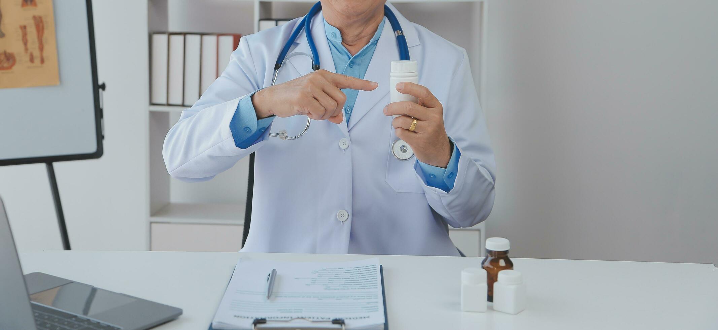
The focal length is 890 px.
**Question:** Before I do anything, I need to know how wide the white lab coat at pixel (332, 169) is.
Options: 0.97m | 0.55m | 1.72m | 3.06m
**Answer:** 0.55m

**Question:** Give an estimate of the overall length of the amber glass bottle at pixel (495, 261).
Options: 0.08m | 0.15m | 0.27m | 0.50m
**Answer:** 0.08m

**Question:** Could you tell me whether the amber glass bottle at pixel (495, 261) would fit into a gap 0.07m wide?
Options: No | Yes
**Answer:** Yes

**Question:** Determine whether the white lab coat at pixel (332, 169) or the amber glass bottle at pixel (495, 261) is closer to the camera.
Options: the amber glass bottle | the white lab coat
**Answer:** the amber glass bottle

